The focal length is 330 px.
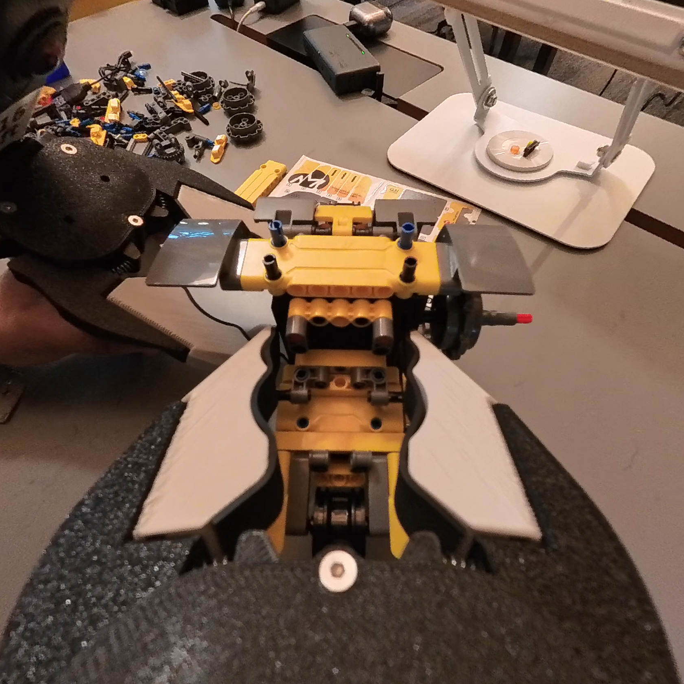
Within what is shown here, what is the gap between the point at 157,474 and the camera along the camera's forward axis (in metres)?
0.070

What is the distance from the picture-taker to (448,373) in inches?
4.07

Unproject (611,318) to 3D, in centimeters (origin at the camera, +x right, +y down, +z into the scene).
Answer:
(20.4, -1.7, 24.8)

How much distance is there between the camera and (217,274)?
0.372 ft

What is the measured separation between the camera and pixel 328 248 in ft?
0.418

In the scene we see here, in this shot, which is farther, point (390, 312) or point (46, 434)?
point (46, 434)

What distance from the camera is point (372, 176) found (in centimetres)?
34.2

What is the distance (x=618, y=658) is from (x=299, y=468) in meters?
0.099

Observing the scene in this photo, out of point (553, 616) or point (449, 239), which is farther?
point (449, 239)

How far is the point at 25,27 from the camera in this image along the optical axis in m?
0.097

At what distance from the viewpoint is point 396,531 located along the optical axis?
0.362 ft

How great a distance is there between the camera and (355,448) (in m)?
0.125

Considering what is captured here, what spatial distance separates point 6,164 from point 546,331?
1.042ft

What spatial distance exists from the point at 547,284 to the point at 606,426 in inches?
4.60

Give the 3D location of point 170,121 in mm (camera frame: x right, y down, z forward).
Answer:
(-192, -245, 385)

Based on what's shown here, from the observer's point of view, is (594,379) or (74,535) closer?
(74,535)

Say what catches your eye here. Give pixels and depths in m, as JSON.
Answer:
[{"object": "yellow toy car", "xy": [337, 266], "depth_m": 0.123}]

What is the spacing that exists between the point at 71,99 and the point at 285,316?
493mm
